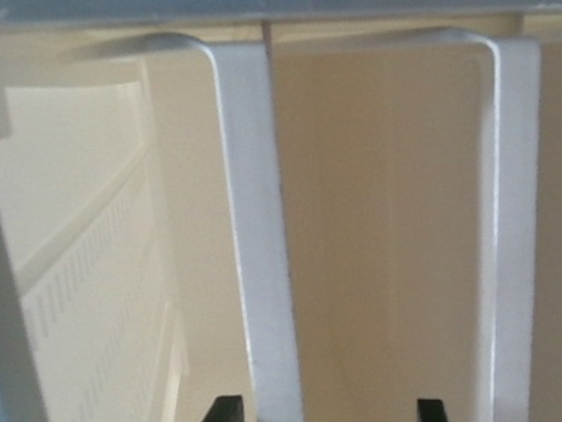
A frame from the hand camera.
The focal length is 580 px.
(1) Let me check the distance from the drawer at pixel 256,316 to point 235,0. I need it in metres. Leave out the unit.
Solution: 0.069
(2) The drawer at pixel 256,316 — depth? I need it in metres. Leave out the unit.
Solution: 0.136
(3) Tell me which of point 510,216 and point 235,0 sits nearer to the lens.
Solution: point 235,0
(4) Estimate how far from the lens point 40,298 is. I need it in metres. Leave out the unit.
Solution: 0.188
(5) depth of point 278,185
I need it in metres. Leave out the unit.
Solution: 0.130
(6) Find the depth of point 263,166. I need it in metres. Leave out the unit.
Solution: 0.128
